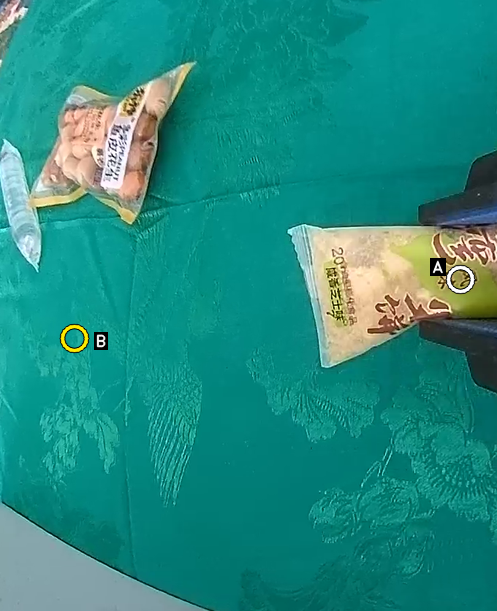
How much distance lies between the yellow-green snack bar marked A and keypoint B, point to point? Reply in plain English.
distance from the yellow-green snack bar marked A to keypoint B is roughly 22 cm

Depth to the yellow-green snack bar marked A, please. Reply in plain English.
In this image, the depth of the yellow-green snack bar marked A is roughly 10 cm.

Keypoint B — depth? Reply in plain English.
The depth of keypoint B is 25 cm.

